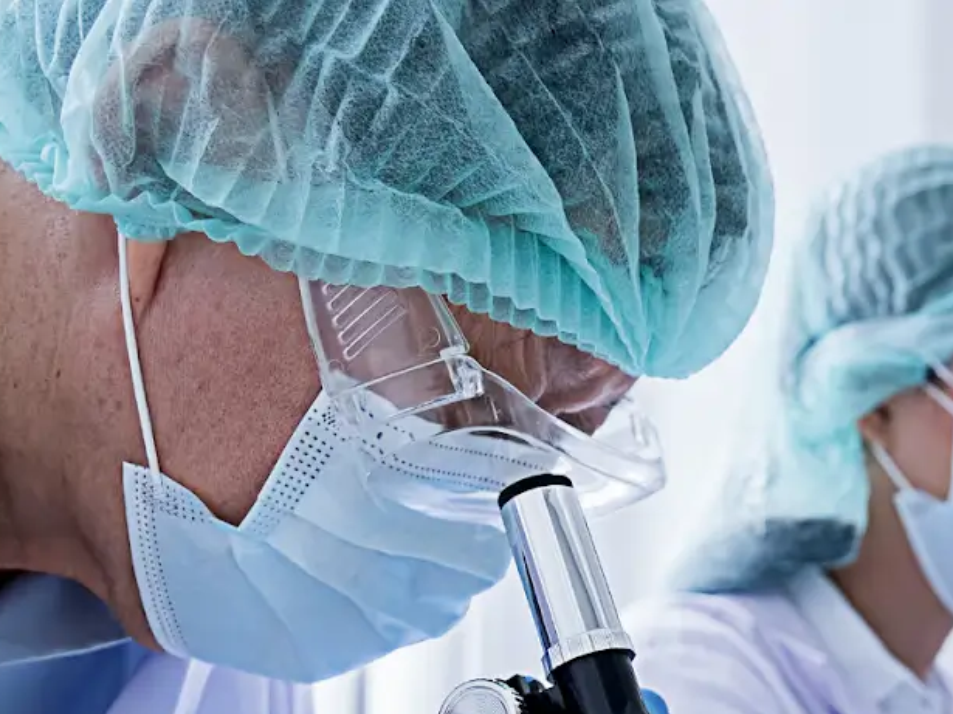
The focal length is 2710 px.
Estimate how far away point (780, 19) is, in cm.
199.9
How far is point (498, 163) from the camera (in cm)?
87.5
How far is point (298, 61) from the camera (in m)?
0.877
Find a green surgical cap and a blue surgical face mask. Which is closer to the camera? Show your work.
Green surgical cap: pixel (882, 339), depth ≈ 143.8 cm
Blue surgical face mask: pixel (298, 559), depth ≈ 95.3 cm
Depths: 95.3 < 143.8
Answer: blue surgical face mask
